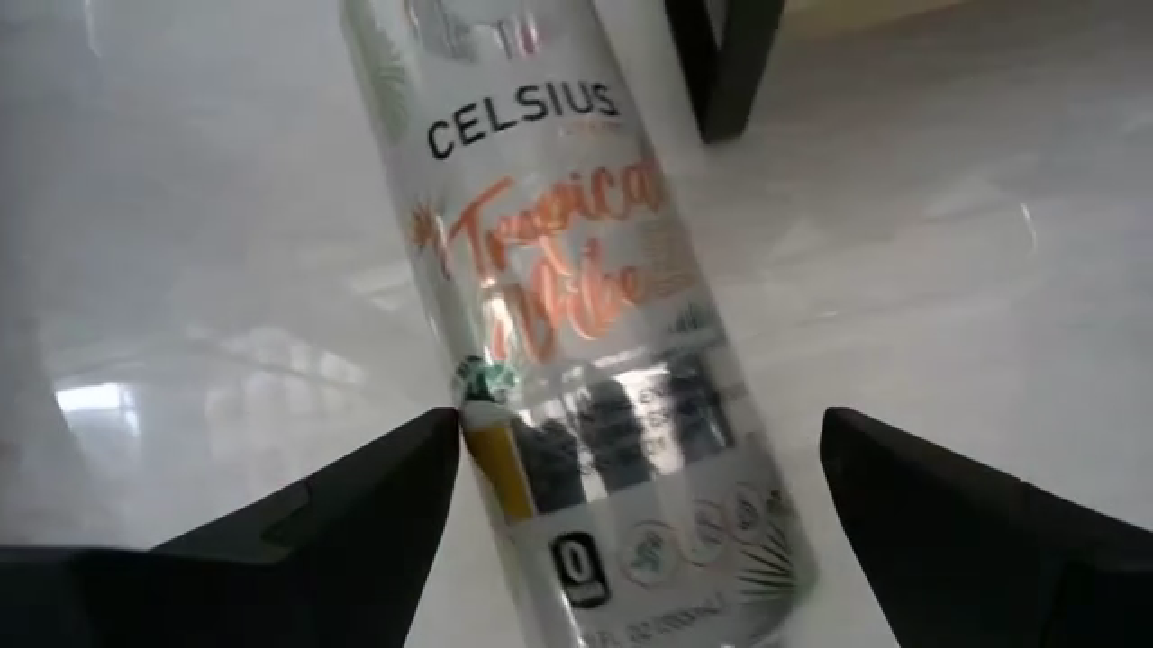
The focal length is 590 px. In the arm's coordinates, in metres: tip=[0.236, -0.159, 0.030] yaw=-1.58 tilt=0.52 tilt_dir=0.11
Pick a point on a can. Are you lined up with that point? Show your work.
Can: pixel (615, 431)
Where the gripper would land: (636, 431)
Error right in the picture ≈ -0.004 m
Error up in the picture ≈ 0.000 m
Picture right, in the arm's axes = (cos(yaw), sin(yaw)) = (cos(-1.58), sin(-1.58)) = (-0.009, -1.000)
Picture up, in the arm's axes = (-sin(yaw), cos(yaw)) = (1.000, -0.009)
Move = error right × picture right + error up × picture up = -0.004 × (-0.009, -1.000) + 0.000 × (1.000, -0.009) = (0.000, 0.004) m
Target = tip + move = (0.236, -0.159) + (0.000, 0.004) = (0.236, -0.155) m
Distance to move = √(0.000² + 0.004²) = 0.004 m
Lined up (within 0.02 m)? 0.004 < 0.02, so yes
